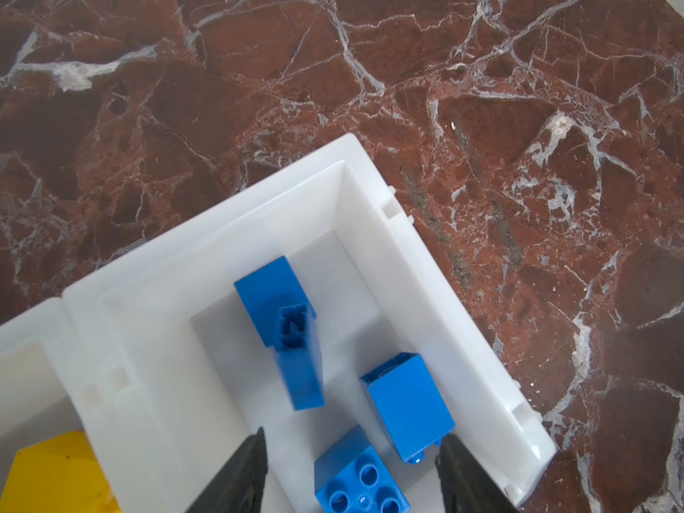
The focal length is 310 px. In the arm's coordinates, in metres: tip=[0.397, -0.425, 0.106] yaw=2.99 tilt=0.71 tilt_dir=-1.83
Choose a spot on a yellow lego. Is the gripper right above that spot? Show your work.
Yellow lego: pixel (57, 505)
Spot straight below the gripper: (335, 407)
Gap right in the image ~ -0.118 m
Gap up in the image ~ -0.030 m
Image right, in the arm's axes = (cos(yaw), sin(yaw)) = (cos(2.99), sin(2.99)) = (-0.989, 0.151)
Image up, in the arm's axes = (-sin(yaw), cos(yaw)) = (-0.151, -0.989)
Move = gap right * image right + gap up * image up = -0.118 * (-0.989, 0.151) + (-0.030) * (-0.151, -0.989) = (0.121, 0.012) m
Goal = tip + move = (0.397, -0.425) + (0.121, 0.012) = (0.518, -0.413) m
Distance to move = sqrt(0.121**2 + 0.012**2) = 0.122 m
Lined up (within 0.02 m)? 0.122 >= 0.02, so no
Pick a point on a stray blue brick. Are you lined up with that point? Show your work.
Stray blue brick: pixel (362, 500)
Spot straight below the gripper: (335, 407)
Gap right in the image ~ 0.011 m
Gap up in the image ~ -0.031 m
Image right, in the arm's axes = (cos(yaw), sin(yaw)) = (cos(2.99), sin(2.99)) = (-0.989, 0.151)
Image up, in the arm's axes = (-sin(yaw), cos(yaw)) = (-0.151, -0.989)
Move = gap right * image right + gap up * image up = 0.011 * (-0.989, 0.151) + (-0.031) * (-0.151, -0.989) = (-0.006, 0.032) m
Goal = tip + move = (0.397, -0.425) + (-0.006, 0.032) = (0.391, -0.393) m
Distance to move = sqrt((-0.006)**2 + 0.032**2) = 0.033 m
Lined up (within 0.02 m)? 0.033 >= 0.02, so no
